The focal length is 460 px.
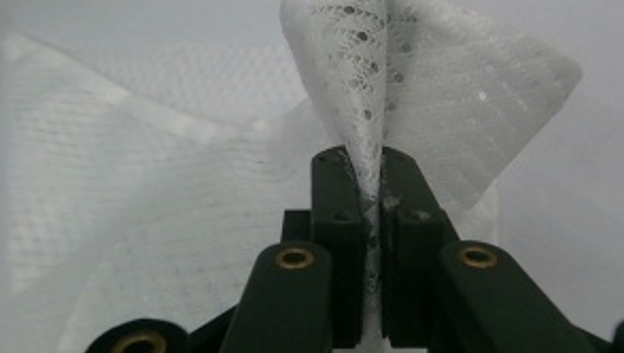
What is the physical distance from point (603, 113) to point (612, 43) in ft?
0.13

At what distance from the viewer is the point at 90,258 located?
20.5cm

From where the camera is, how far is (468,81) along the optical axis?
164 mm

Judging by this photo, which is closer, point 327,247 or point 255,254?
point 327,247

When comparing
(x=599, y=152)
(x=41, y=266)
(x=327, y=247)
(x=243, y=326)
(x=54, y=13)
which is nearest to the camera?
(x=243, y=326)

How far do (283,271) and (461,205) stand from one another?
0.11m

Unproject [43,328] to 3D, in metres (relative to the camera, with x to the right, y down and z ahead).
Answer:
(-0.111, 0.063, 0.195)

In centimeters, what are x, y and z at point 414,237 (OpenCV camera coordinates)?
(1.8, 1.1, 8.0)

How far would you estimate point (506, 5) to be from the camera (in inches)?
8.78

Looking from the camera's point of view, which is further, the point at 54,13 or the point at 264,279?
the point at 54,13

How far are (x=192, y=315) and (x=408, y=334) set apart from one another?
0.12 metres

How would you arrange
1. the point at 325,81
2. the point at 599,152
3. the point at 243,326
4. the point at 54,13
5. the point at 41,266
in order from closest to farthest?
the point at 243,326
the point at 325,81
the point at 599,152
the point at 41,266
the point at 54,13

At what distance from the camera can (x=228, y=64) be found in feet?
0.80

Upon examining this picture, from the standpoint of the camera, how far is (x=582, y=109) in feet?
0.61

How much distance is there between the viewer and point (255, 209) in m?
0.20

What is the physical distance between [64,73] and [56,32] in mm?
41

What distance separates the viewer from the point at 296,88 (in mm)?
223

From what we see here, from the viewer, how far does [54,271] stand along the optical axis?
0.21m

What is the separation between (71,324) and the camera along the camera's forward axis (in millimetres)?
193

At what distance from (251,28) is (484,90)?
0.14 m

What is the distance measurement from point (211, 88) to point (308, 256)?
0.587 feet

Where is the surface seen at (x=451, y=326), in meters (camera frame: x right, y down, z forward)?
(0.022, 0.024, 0.073)

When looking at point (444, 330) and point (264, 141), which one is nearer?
point (444, 330)
